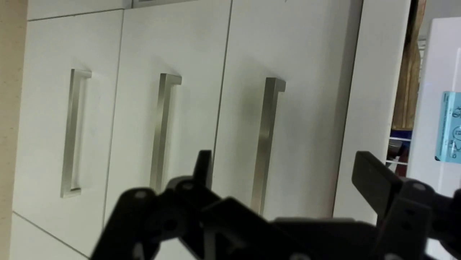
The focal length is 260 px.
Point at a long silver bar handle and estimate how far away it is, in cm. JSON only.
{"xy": [79, 74], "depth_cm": 52.0}
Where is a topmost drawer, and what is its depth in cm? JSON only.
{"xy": [39, 12], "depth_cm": 65.7}
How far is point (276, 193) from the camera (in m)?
0.32
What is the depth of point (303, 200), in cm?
30.1
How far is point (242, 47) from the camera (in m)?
0.35
